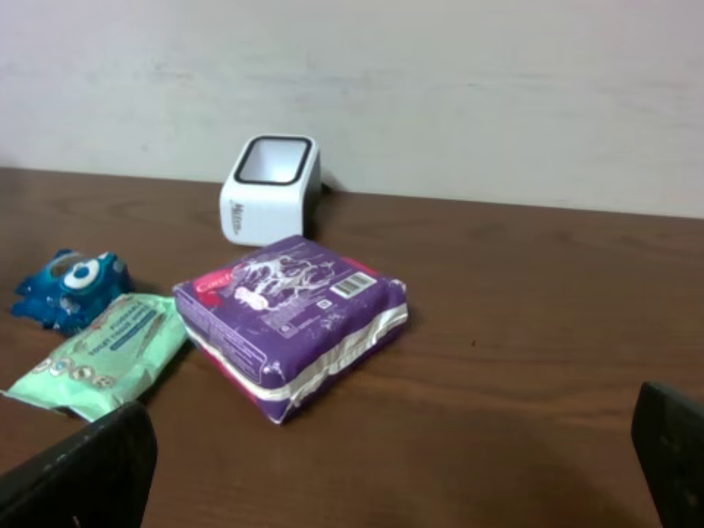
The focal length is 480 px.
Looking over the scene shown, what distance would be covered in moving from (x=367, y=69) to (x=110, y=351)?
0.396 metres

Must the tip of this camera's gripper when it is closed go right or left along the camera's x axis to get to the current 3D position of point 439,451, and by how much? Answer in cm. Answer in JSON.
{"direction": "right", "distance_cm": 4.7}

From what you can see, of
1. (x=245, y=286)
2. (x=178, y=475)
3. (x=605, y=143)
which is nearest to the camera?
(x=178, y=475)

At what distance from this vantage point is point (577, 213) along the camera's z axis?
55.9 cm

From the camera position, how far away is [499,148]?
0.552m

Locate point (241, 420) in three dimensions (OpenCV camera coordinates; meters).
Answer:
(-0.071, 0.101, 0.312)

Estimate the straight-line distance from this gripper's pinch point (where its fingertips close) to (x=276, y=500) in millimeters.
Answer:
198

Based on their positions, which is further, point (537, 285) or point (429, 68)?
point (429, 68)

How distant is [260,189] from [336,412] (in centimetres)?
25.0

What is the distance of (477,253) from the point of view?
48.7cm

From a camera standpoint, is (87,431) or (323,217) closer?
(87,431)

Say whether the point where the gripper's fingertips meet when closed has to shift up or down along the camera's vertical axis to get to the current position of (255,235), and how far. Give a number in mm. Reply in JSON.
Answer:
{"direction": "up", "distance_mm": 64}

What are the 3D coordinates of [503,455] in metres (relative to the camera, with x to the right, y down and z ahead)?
(0.091, 0.115, 0.280)

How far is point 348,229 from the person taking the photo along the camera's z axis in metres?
0.540

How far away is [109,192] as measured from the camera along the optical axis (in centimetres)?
64.2

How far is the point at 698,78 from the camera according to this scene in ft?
1.535

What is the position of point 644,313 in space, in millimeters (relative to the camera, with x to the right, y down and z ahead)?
(251, 42, 391)

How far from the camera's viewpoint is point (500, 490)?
0.858 ft

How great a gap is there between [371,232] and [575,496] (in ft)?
1.105

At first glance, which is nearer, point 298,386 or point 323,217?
point 298,386

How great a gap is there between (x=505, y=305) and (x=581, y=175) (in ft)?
0.788

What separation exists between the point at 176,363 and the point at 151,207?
30.5 centimetres

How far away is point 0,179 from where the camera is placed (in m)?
0.692

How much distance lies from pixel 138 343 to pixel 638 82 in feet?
1.756

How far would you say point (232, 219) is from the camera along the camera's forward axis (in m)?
0.491

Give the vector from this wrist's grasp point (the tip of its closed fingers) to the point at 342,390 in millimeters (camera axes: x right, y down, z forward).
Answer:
(-12, 53, 236)

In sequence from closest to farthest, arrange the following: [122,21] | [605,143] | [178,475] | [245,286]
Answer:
[178,475] < [245,286] < [605,143] < [122,21]
